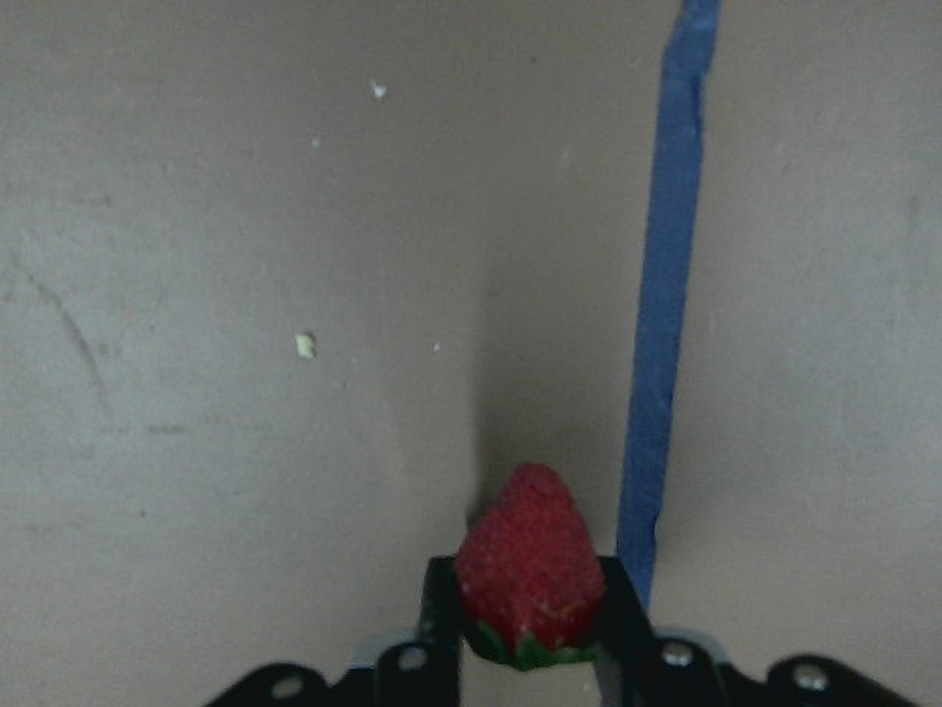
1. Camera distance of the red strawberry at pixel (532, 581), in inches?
5 inches
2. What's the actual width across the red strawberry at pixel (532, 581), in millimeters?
28 millimeters
